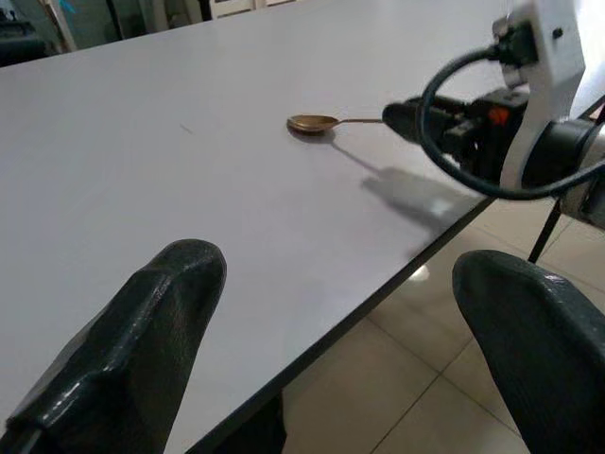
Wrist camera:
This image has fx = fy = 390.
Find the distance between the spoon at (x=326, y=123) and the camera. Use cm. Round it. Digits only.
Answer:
37
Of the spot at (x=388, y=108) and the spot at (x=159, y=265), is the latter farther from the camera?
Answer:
no
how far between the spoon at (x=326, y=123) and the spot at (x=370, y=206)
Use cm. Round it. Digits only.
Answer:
13
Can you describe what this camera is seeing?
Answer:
Two dark gripper fingers reach in from the bottom of the view, over a pale table and a tiled floor. On the right, another robot arm with a looping black cable has its gripper at the handle of a gold-coloured spoon. The rest of the tabletop looks mostly clear.
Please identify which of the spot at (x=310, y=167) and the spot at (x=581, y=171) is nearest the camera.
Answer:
spot at (x=581, y=171)
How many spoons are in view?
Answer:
There is one spoon.
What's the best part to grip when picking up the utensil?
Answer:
By its thin handle
